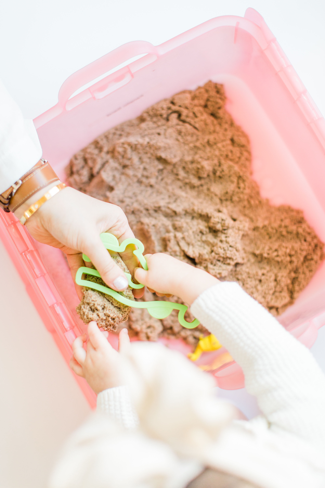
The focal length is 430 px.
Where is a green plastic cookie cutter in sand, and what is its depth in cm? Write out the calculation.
Pixel: (149, 306)
Edges: (83, 254), (192, 328)
Apparent size = sqrt((192 - 83)**2 + (328 - 254)**2) = 132 px
Actual size ~ 13.8 cm
Depth = focal length * actual size / apparent size = 430 * 13.8 / 132 = 45.0 cm
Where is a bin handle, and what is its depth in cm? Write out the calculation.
Pixel: (102, 67)
Edges: (58, 93), (149, 42)
Apparent size = sqrt((149 - 58)**2 + (93 - 42)**2) = 104 px
Actual size ~ 12.2 cm
Depth = focal length * actual size / apparent size = 430 * 12.2 / 104 = 50.4 cm
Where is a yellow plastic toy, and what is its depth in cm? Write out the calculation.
Pixel: (205, 346)
Edges: (188, 357), (217, 338)
Apparent size = sqrt((217 - 188)**2 + (357 - 338)**2) = 35 px
Actual size ~ 4.4 cm
Depth = focal length * actual size / apparent size = 430 * 4.4 / 35 = 54.1 cm
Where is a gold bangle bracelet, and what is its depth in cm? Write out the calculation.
Pixel: (41, 202)
Edges: (19, 221), (64, 183)
Apparent size = sqrt((64 - 19)**2 + (221 - 183)**2) = 59 px
Actual size ~ 6.1 cm
Depth = focal length * actual size / apparent size = 430 * 6.1 / 59 = 44.5 cm
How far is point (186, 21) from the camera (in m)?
0.59
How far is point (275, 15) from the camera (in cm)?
58.7
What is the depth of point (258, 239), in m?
0.57
